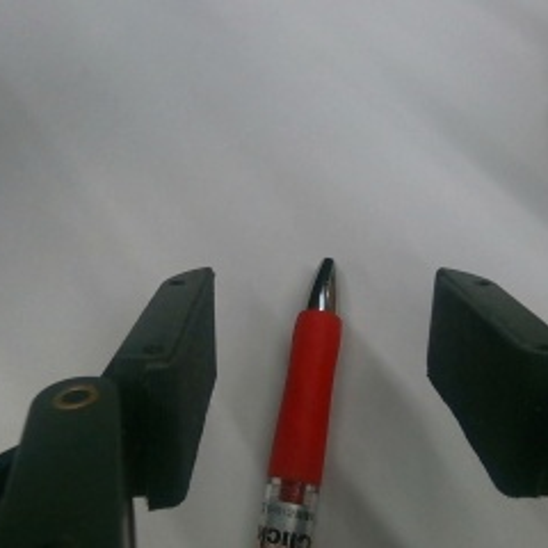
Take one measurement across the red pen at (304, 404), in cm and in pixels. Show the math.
Real size ≈ 1.1 cm
Edges: (282, 401), (329, 408)
Size in pixels = √((329 - 282)² + (408 - 401)²) = 48 px
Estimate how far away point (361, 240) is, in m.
0.138
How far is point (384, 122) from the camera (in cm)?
15.7
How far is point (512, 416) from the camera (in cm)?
7.1
